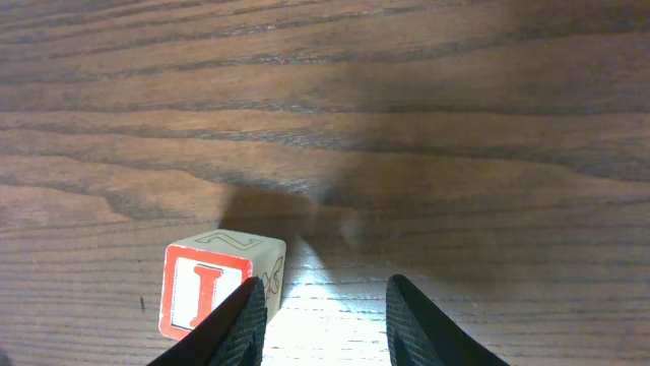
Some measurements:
Query: Need the left-right offset of the block @ (219, 257) wrt the fingertips. No need to be exact.
Result: Maybe 3 cm left.
Query: How far above or below the gripper's pointing line is the block @ (219, 257) in the wrist camera image? No need to be exact.
Result: Move 1 cm up.
Query: How far does the camera sit from the block @ (219, 257)? No need to be exact.
Result: Roughly 10 cm from the viewpoint.
